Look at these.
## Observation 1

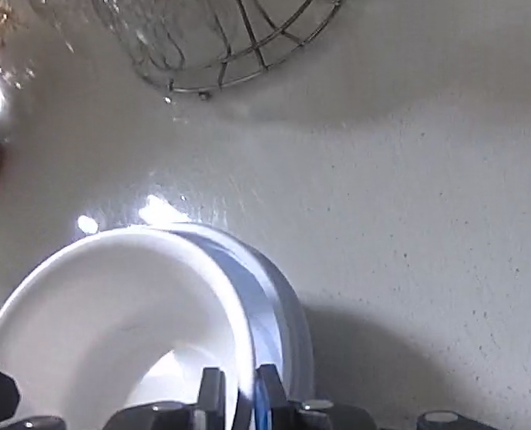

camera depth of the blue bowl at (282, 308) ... 6.2 inches.
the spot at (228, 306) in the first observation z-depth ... 5.9 inches.
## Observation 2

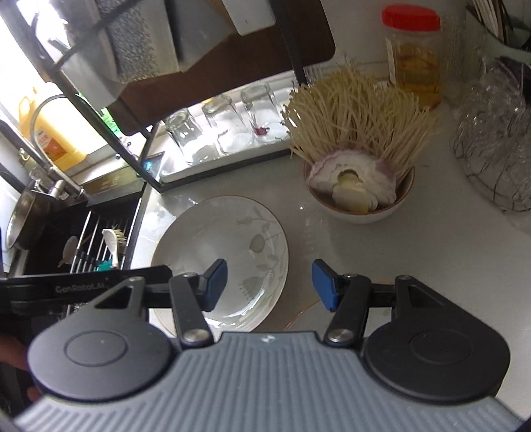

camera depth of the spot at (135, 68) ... 9.3 inches.
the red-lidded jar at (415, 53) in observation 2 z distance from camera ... 10.4 inches.
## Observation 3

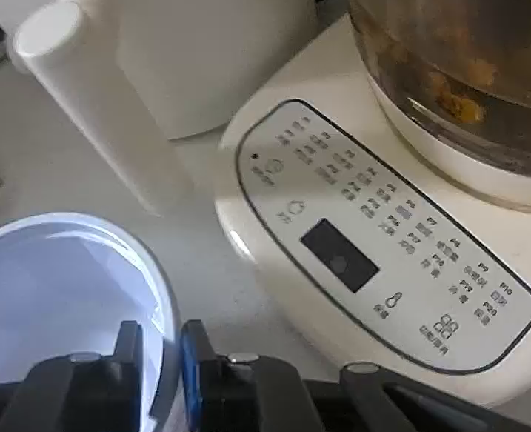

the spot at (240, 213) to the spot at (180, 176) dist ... 1.3 inches.
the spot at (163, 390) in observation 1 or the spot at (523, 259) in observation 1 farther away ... The spot at (523, 259) in observation 1.
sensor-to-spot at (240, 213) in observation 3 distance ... 8.7 inches.
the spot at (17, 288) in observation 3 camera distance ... 7.2 inches.
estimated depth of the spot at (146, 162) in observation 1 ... 13.1 inches.
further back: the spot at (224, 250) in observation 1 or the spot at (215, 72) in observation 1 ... The spot at (215, 72) in observation 1.
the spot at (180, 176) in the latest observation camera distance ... 9.1 inches.
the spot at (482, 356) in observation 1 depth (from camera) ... 8.6 inches.
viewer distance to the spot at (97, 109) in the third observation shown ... 7.1 inches.
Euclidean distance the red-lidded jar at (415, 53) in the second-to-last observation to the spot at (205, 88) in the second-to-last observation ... 12.8 inches.
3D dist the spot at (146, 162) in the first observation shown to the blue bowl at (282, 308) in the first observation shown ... 7.8 inches.
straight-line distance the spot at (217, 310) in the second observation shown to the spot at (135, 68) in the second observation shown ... 12.3 inches.
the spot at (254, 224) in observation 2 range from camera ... 11.9 inches.
